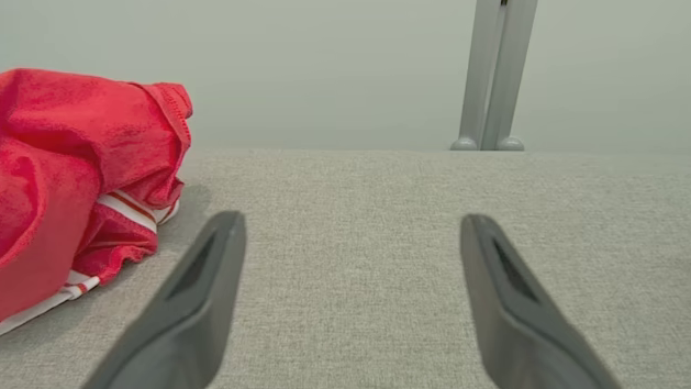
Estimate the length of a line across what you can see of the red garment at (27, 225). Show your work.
Actual span ≈ 13.2 cm
Edges: (19, 311), (44, 71)
Apparent span = √((44 - 19)² + (311 - 71)²) = 241 px
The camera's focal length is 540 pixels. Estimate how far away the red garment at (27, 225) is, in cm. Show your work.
Depth = focal length × actual span / apparent span = 540 × 13.2 / 241 = 29.6 cm
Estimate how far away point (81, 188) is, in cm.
29.2
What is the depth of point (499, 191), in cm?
40.7
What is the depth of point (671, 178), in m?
0.430
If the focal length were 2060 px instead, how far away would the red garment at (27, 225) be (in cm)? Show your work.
Depth = focal length × actual span / apparent span = 2060 × 13.2 / 241 = 112.8 cm
